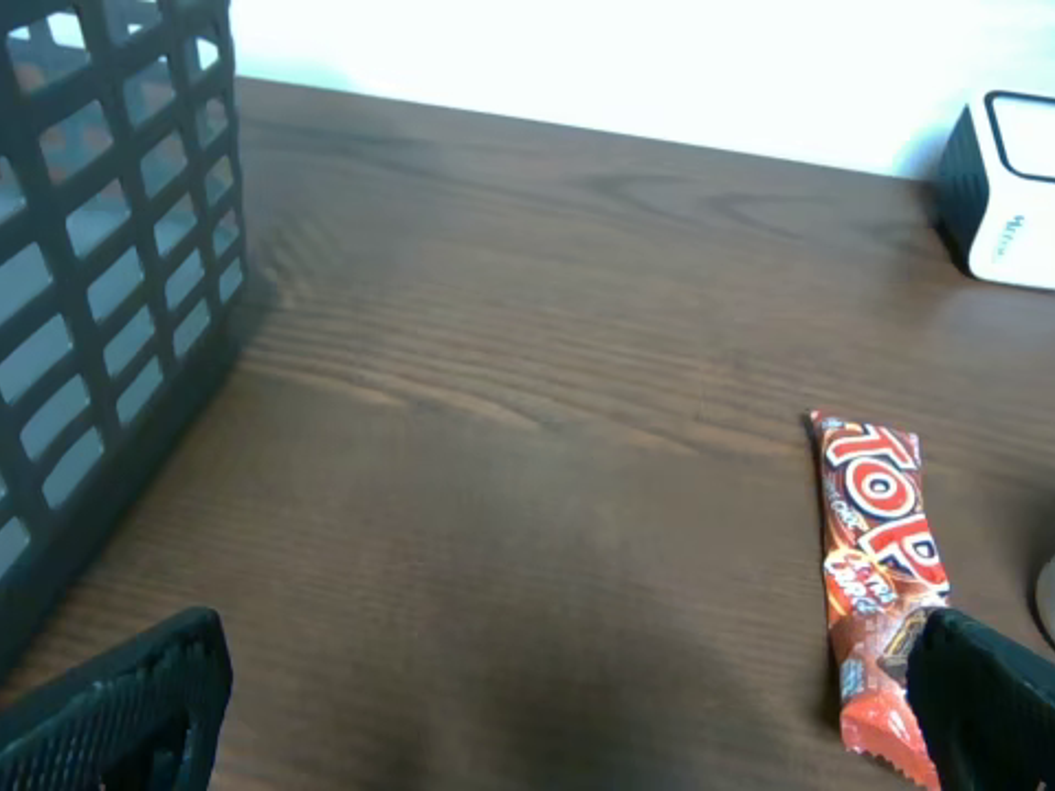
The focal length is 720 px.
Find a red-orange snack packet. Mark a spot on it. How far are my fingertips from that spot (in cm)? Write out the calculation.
Where the fingertips would meet: at (556, 649), depth ~ 9.5 cm
Red-orange snack packet: at (882, 572), depth ~ 26.9 cm
Ahead = object depth - fingertip depth = 26.9 - 9.5 = 17.4 cm
Right of the fingertips ~ 12.1 cm
Down from the fingertips ~ 3.3 cm
Total distance = sqrt(ahead**2 + right**2 + down**2) = sqrt(17.4**2 + 12.1**2 + 3.3**2) = 21.4 cm
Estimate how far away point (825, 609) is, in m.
0.270
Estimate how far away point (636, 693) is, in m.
0.238
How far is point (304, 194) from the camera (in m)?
0.456
